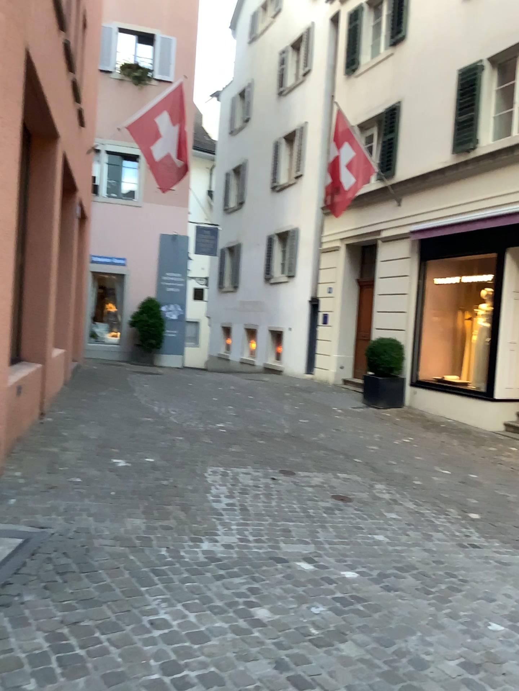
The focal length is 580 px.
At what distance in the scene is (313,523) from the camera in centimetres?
424

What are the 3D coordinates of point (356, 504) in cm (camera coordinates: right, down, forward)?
(84, 142, 489)

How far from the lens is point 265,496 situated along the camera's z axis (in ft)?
15.8

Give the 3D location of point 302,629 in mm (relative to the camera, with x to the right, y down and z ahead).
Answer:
(201, 1320, 2611)

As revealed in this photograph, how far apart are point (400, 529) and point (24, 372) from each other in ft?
10.1

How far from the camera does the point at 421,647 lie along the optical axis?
2625mm

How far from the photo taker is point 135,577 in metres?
2.86

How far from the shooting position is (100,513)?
376 centimetres

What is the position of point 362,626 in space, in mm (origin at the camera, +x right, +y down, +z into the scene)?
(493, 1370, 2736)

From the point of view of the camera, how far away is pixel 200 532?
370cm

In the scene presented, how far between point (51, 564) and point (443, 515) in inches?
133

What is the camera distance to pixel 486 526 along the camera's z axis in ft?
15.9

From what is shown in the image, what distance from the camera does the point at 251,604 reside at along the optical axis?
2.76m

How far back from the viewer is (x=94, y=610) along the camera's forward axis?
2.49 metres
